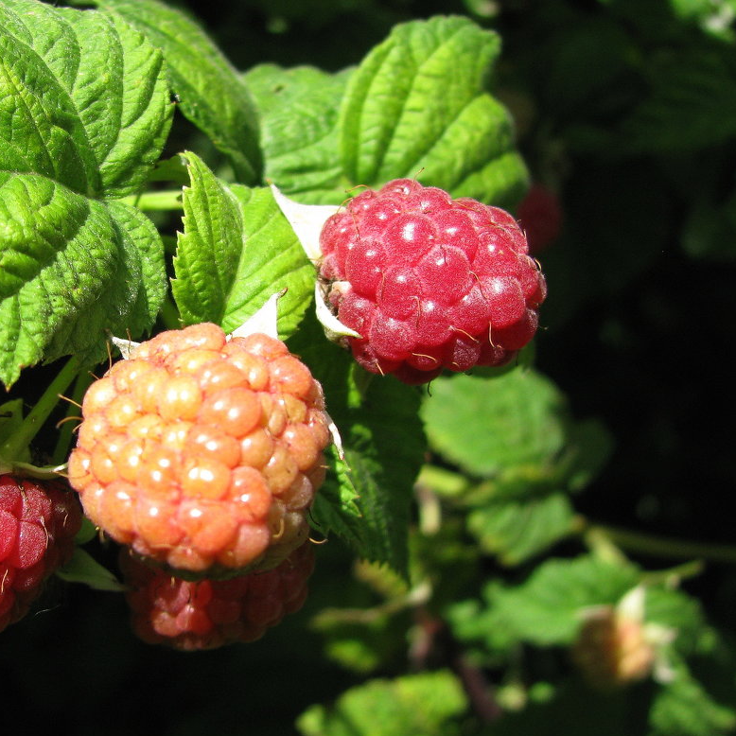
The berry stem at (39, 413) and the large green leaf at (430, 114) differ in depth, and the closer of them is the berry stem.
